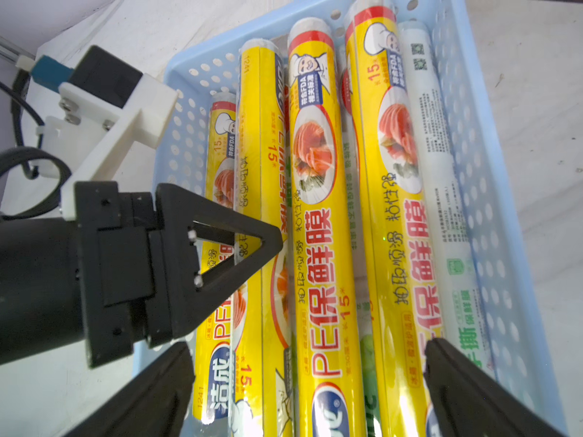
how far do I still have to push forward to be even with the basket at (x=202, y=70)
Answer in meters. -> 0.223 meters
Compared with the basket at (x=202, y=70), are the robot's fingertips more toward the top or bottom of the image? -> bottom
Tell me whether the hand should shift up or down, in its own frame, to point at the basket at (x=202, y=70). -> up
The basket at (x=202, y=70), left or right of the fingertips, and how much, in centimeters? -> 10.9 centimeters to the left
